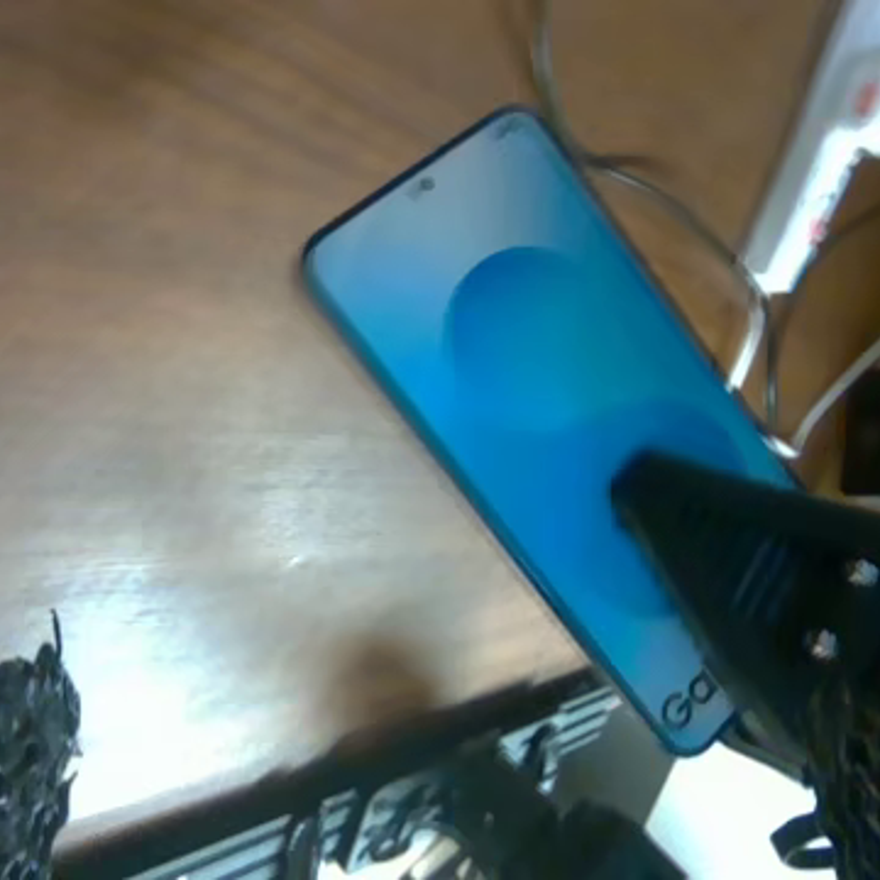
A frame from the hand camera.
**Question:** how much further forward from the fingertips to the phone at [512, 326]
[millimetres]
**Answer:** About 115 mm along the axis.

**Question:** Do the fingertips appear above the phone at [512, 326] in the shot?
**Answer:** No.

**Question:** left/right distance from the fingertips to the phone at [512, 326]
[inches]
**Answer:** I'd say 0.6 in to the right.

